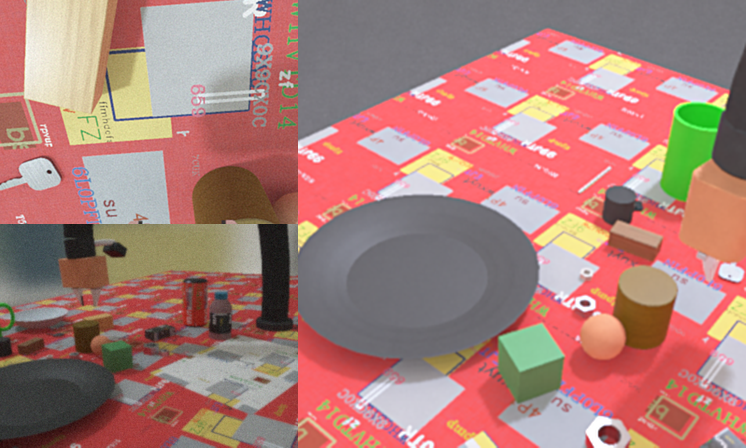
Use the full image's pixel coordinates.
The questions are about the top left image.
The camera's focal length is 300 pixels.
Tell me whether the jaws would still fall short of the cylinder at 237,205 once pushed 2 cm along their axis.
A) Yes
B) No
A
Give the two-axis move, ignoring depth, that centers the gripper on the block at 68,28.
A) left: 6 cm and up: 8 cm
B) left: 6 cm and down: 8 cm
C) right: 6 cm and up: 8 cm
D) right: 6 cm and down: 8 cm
A
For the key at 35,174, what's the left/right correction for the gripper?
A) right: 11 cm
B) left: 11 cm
B
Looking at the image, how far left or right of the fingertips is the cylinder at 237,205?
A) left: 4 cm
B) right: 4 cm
B
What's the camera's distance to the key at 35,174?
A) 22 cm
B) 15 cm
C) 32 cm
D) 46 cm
A
